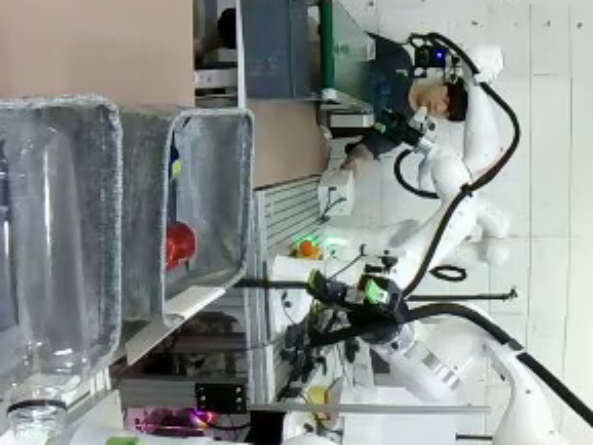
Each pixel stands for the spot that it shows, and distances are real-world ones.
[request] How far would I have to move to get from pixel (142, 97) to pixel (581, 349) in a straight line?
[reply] 365.5 centimetres.
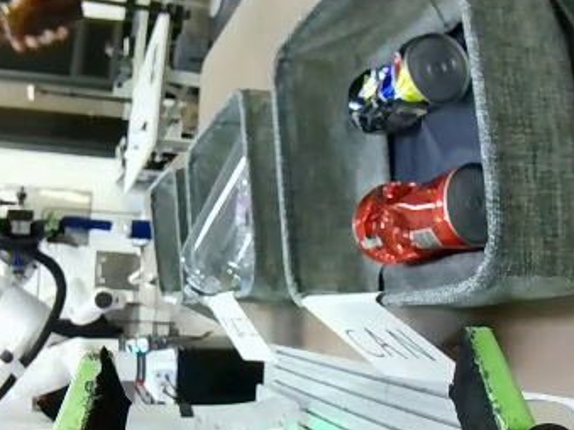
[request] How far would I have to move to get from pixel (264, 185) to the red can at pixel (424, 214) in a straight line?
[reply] 20.1 centimetres.
